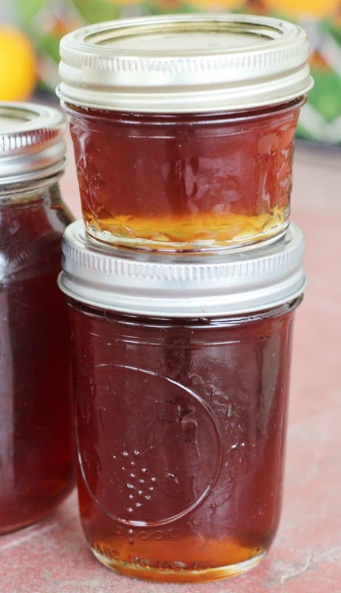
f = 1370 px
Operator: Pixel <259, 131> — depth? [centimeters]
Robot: 38.3
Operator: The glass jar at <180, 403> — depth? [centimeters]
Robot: 39.8
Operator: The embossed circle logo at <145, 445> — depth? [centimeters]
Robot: 40.5
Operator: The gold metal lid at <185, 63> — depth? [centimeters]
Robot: 37.2
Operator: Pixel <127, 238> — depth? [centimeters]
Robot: 39.3
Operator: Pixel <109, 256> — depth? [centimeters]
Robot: 39.7
